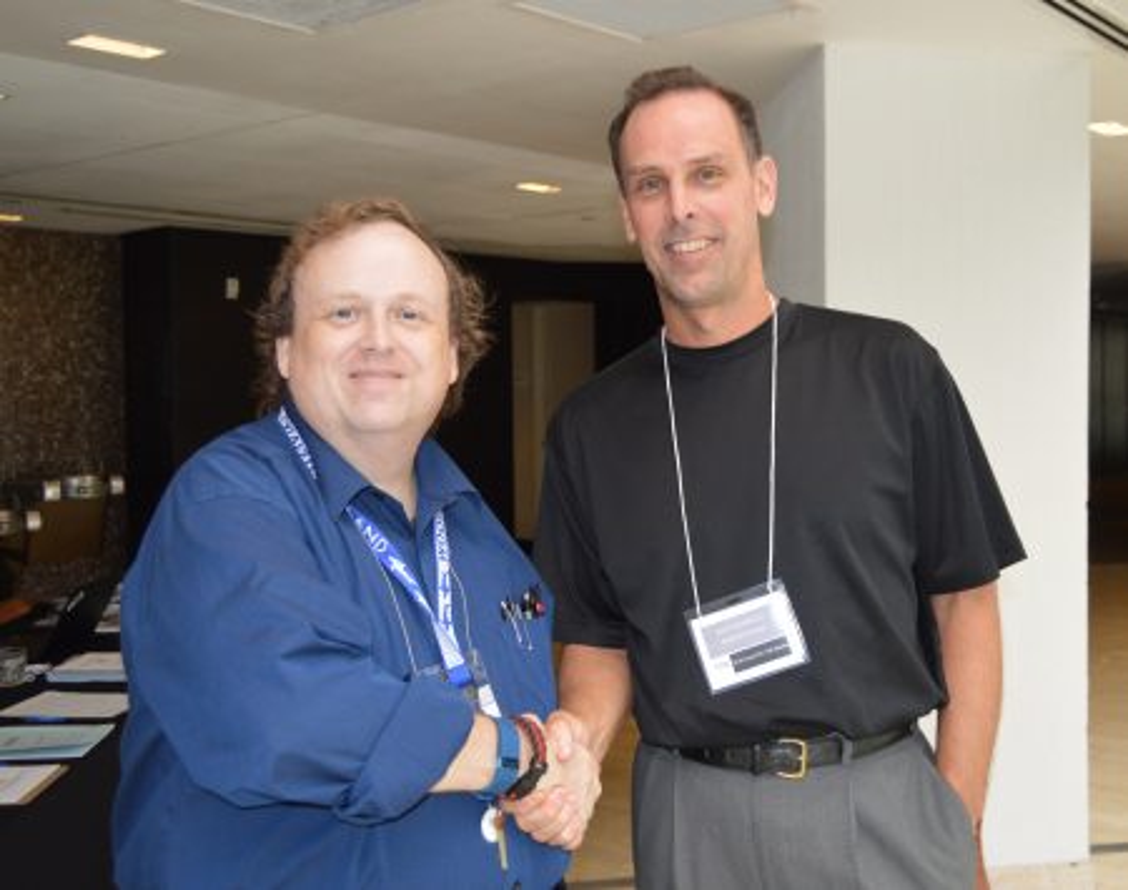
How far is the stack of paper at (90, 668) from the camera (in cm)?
345.9
